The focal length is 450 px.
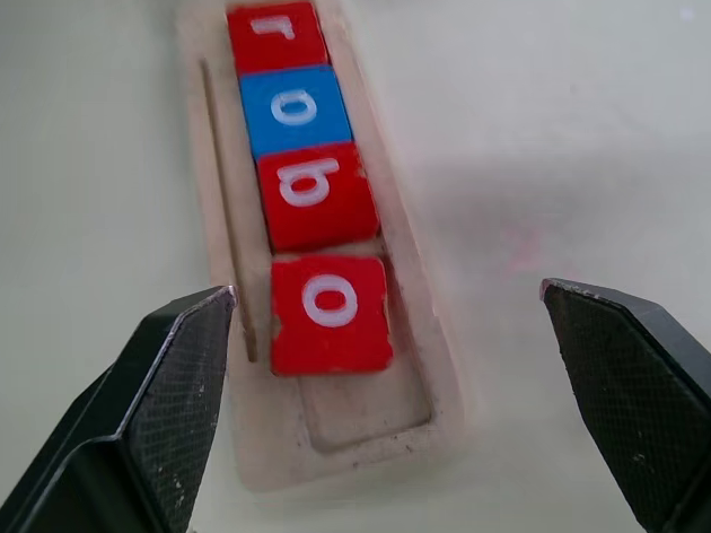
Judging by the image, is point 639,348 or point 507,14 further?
point 507,14

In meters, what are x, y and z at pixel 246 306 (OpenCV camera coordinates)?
(-0.031, 0.011, 0.127)

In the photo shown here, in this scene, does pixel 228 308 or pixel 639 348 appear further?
pixel 228 308

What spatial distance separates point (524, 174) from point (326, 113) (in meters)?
0.068

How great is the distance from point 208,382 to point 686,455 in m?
0.076

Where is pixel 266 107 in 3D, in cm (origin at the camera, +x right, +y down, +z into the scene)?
(-2.9, -5.2, 14.4)

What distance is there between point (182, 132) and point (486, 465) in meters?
0.139

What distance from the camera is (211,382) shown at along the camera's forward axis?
0.085 metres

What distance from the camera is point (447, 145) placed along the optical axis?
152 mm

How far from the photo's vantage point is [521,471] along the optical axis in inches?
4.32

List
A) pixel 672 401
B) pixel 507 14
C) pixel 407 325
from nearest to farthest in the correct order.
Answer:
pixel 672 401
pixel 407 325
pixel 507 14

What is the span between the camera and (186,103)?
0.492 ft

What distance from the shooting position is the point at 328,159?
5.41 inches

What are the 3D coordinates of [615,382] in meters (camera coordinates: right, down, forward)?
(0.044, 0.020, 0.075)

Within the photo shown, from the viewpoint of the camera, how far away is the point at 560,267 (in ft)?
0.441

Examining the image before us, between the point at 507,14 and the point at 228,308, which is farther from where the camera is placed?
the point at 507,14

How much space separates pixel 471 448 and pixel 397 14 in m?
0.159

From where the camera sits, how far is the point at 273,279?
123 millimetres

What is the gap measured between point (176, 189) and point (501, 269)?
0.345 ft

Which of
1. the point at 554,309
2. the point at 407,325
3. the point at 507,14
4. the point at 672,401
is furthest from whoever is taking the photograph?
the point at 507,14

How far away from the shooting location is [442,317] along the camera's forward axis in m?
0.128

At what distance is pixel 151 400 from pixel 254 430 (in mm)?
57

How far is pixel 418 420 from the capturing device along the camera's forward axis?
0.382ft
